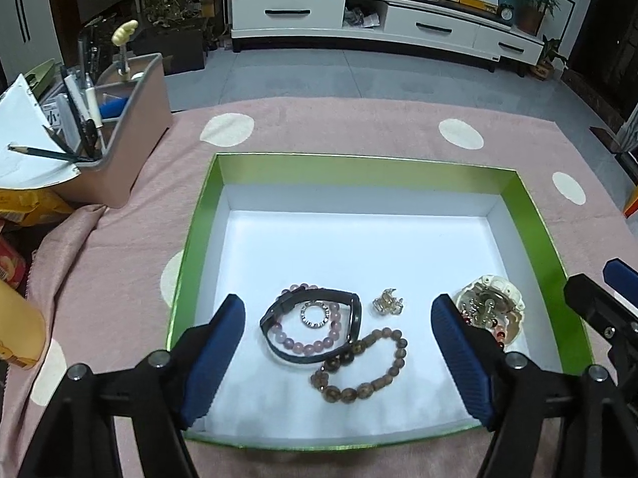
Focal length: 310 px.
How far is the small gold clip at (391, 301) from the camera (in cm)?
24.0
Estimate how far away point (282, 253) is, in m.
0.262
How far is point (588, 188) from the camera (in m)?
0.387
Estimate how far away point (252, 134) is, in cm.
35.2
